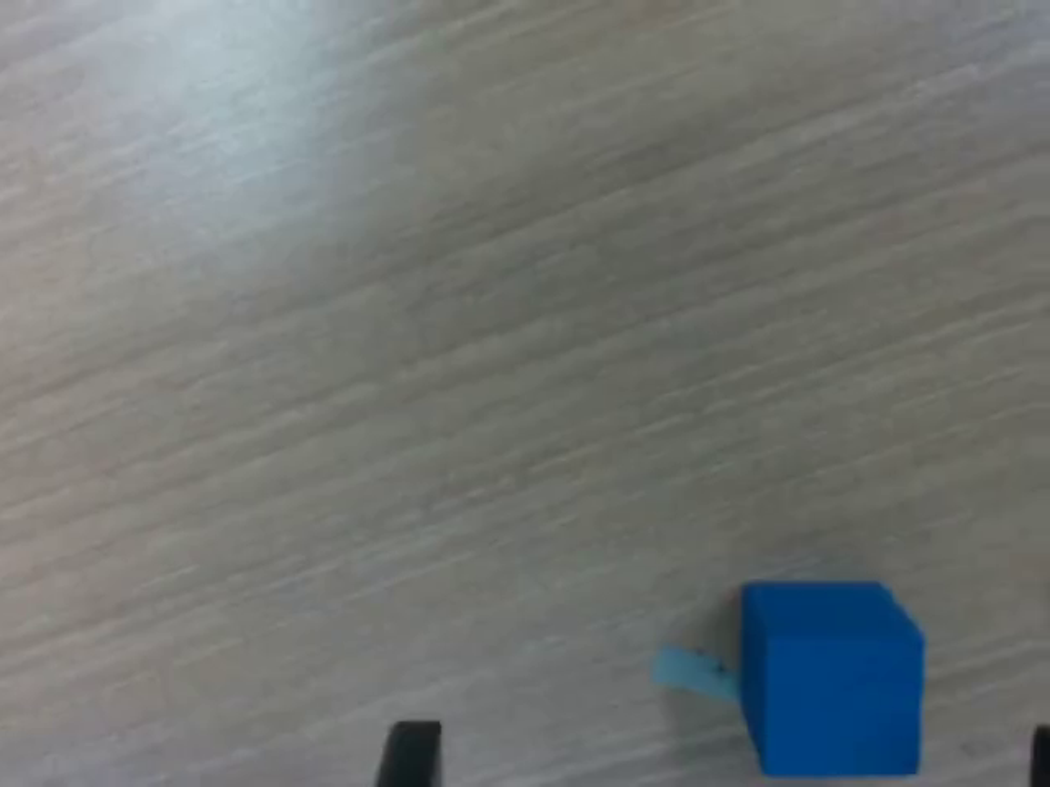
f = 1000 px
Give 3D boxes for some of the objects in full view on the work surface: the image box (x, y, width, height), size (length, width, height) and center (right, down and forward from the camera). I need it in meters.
1. blue cube: [742, 582, 183, 195]; [0.026, 0.024, 0.028]; [0.052, 0.048, 0.177] m

